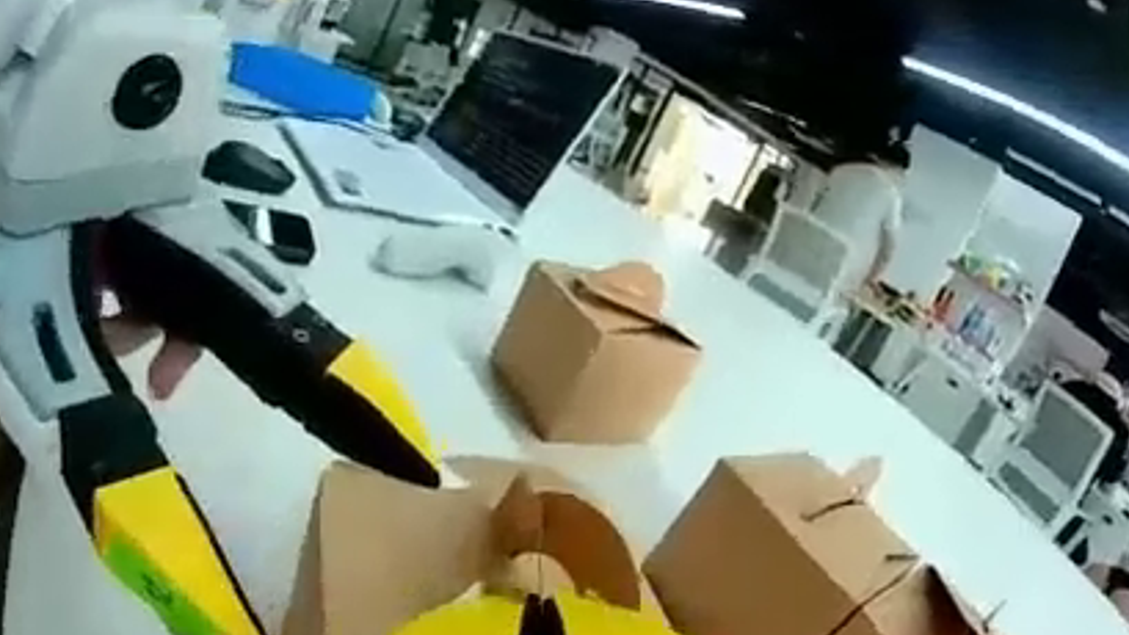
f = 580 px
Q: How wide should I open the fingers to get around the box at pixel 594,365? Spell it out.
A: one hundred forty-three millimetres
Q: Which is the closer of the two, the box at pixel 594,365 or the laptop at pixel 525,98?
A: the box
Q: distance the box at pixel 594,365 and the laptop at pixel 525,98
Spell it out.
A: five hundred fifty millimetres
